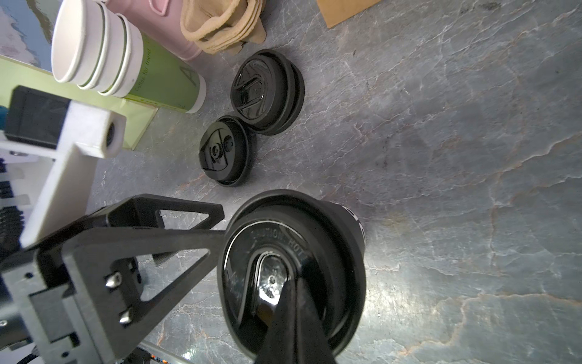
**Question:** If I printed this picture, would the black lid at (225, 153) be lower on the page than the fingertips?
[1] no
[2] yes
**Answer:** 1

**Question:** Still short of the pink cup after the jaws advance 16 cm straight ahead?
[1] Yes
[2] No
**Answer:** 1

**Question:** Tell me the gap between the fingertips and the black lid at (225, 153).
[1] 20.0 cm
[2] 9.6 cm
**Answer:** 1

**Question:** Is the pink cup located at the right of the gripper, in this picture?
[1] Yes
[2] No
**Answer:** 2

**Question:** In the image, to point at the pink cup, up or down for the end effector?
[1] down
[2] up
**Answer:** 2

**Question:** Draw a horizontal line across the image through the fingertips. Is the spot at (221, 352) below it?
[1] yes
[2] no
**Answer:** 1

